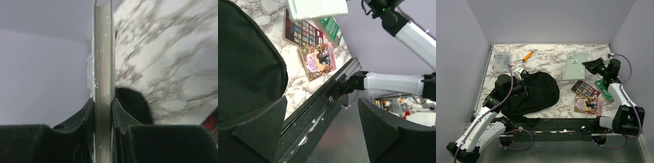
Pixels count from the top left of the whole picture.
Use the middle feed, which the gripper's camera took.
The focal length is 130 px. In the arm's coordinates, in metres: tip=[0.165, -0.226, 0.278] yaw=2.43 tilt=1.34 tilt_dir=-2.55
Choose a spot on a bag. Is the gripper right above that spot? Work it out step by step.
Bag: at (245, 68)
Where the gripper would land: (239, 115)
Gap right in the picture: about -0.029 m (measured parallel to the ground, though from here the point appears right of the landing spot)
Gap up in the picture: about 0.093 m
Picture right, in the arm's axes = (cos(yaw), sin(yaw)) = (cos(2.43), sin(2.43)) = (-0.757, 0.653)
Picture up, in the arm's axes = (-sin(yaw), cos(yaw)) = (-0.653, -0.757)
Move = gap right * picture right + gap up * picture up = -0.029 * (-0.757, 0.653) + 0.093 * (-0.653, -0.757) = (-0.039, -0.089) m
Goal = tip + move = (0.165, -0.226) + (-0.039, -0.089) = (0.126, -0.315) m
Length of the move = sqrt((-0.039)^2 + (-0.089)^2) = 0.097 m
Lined up (within 0.02 m)? 0.097 >= 0.02, so no
